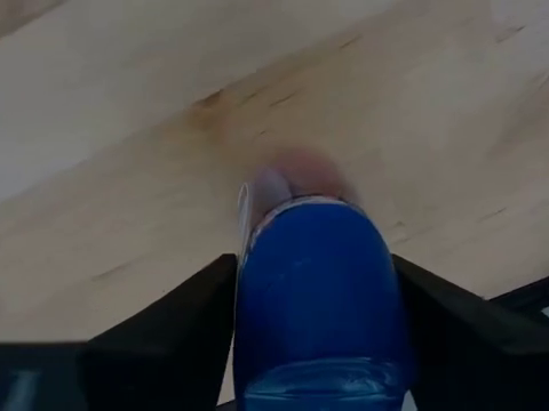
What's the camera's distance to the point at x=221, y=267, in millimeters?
93 mm
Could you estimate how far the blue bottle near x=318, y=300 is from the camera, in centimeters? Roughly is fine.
8 cm
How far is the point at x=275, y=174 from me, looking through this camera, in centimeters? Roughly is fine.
15 cm
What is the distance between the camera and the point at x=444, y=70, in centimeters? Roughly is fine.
14 cm
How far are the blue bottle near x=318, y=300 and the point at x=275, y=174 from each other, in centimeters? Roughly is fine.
8 cm
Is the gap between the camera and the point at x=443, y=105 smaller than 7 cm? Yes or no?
no
